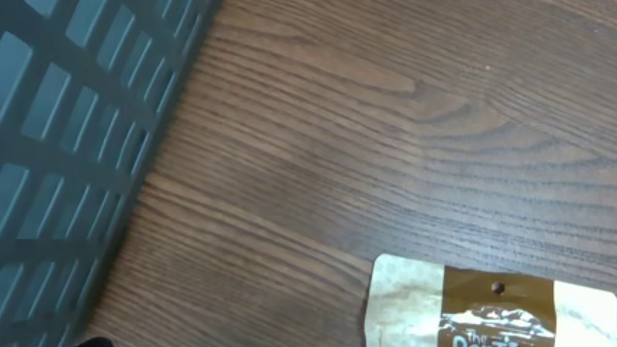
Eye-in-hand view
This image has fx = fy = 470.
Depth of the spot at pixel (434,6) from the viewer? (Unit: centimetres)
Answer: Maybe 32.2 cm.
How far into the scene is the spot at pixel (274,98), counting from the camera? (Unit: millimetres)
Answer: The spot at pixel (274,98) sits about 319 mm away.
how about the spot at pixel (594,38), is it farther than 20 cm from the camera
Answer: yep
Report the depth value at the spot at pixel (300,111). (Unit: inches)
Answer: The camera is 12.4 in from the spot at pixel (300,111).
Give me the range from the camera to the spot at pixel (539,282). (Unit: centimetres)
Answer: Somewhere near 28.2 cm.
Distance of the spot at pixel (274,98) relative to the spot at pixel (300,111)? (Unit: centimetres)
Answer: Straight line: 1.9 cm.
